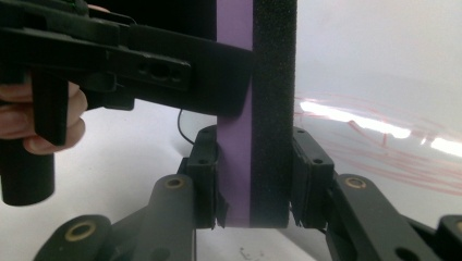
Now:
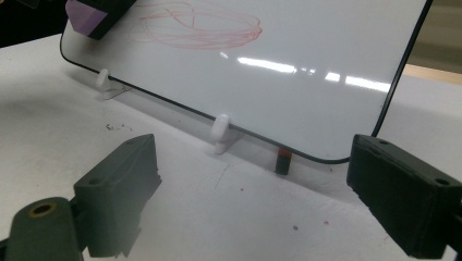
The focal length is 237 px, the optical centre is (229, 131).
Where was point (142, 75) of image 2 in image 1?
hidden
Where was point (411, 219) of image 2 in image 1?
on the gripper
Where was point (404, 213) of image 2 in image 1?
on the gripper
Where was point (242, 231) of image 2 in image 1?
out of view
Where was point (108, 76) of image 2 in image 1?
hidden
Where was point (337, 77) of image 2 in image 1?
out of view
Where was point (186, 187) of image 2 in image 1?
out of view
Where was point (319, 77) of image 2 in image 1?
out of view
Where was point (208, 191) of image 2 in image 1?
out of view
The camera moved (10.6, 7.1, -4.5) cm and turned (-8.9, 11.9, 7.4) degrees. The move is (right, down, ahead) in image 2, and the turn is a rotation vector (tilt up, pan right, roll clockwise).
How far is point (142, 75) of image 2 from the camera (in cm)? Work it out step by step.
Match in image 1: hidden, so can't triangulate
Depth by eye ≈ 24.8 cm
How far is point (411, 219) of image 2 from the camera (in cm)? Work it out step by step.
Match in image 1: it moves with the camera, so can't triangulate
Depth by eye ≈ 6.9 cm
